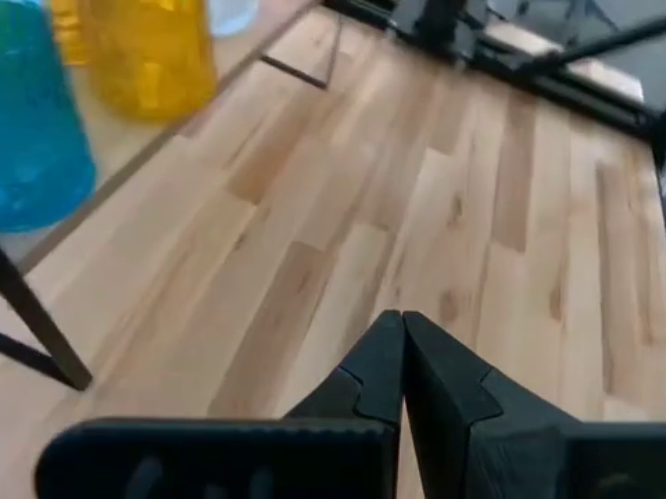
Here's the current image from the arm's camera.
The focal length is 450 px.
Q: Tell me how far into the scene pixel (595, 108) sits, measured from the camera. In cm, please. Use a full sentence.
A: The estimated depth of pixel (595, 108) from the camera is 62.5 cm.
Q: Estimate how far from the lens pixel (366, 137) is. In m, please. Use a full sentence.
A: Pixel (366, 137) lies at roughly 0.509 m from the camera.
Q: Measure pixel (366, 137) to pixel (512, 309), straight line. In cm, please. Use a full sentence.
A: As the crow flies, pixel (366, 137) to pixel (512, 309) is 24.5 cm.
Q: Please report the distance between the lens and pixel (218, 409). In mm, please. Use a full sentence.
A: The camera sees pixel (218, 409) at a depth of 317 mm.
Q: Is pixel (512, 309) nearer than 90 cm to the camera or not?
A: yes
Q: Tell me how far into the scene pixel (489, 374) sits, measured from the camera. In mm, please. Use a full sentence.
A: Pixel (489, 374) appears at a camera distance of 71 mm.
